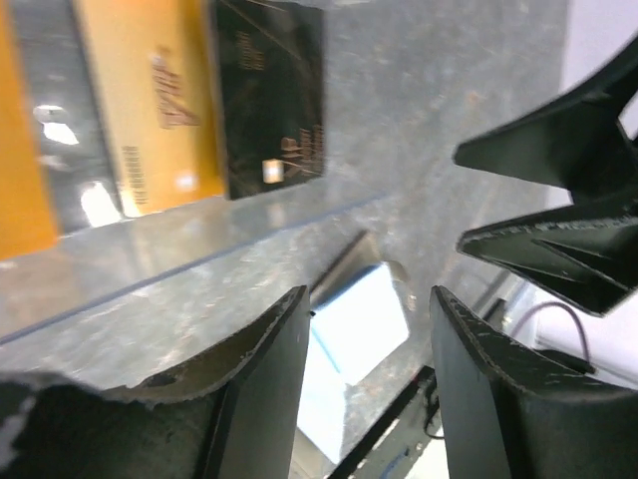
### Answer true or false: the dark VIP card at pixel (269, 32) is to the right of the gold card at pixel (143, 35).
true

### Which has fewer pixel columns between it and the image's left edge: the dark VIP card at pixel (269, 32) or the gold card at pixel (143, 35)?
the gold card

